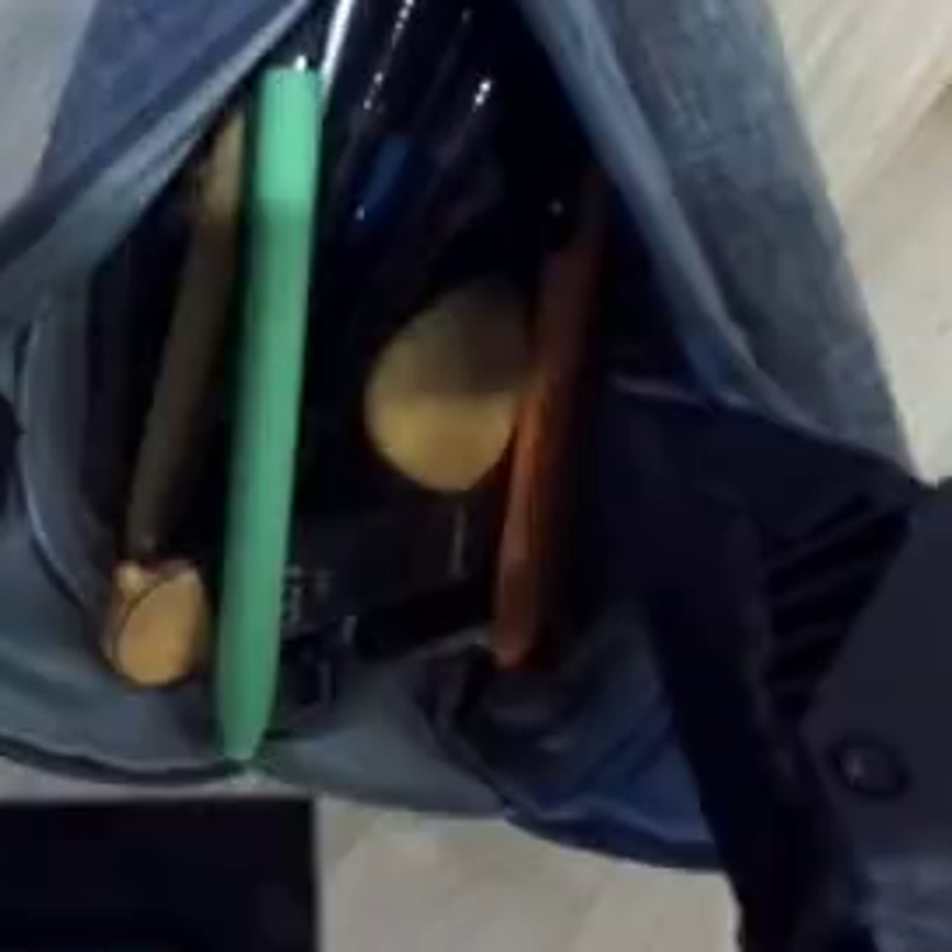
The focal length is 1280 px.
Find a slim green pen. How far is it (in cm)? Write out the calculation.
Location: (285, 145)
Endpoints: (243, 758), (291, 67)
Apparent size = sqrt((291 - 243)**2 + (758 - 67)**2) = 693 px
True size ~ 11.9 cm
Distance = focal length * true size / apparent size = 1280 * 11.9 / 693 = 22.0 cm
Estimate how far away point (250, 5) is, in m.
0.202
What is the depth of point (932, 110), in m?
0.258
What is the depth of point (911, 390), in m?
0.264
